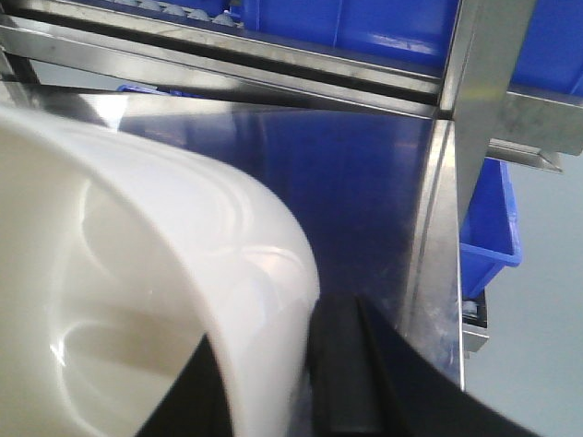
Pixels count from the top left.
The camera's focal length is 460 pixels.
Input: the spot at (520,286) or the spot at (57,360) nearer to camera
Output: the spot at (57,360)
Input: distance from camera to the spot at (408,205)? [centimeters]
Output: 40.6 cm
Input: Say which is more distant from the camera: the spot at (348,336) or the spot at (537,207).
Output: the spot at (537,207)
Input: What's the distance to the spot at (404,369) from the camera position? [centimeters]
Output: 8.1 cm
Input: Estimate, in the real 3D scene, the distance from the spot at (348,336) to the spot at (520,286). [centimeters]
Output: 122.0 cm
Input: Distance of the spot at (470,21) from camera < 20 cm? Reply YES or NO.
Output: NO
